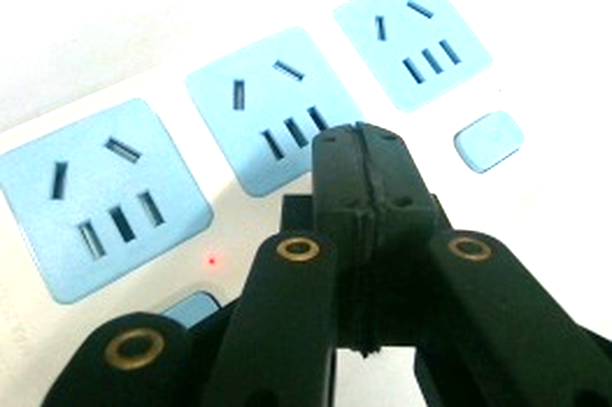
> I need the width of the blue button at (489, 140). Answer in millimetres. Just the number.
13
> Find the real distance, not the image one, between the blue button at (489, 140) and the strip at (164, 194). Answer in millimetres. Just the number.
79
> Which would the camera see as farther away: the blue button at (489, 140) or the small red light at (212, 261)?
blue button
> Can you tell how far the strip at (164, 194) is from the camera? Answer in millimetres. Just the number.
107
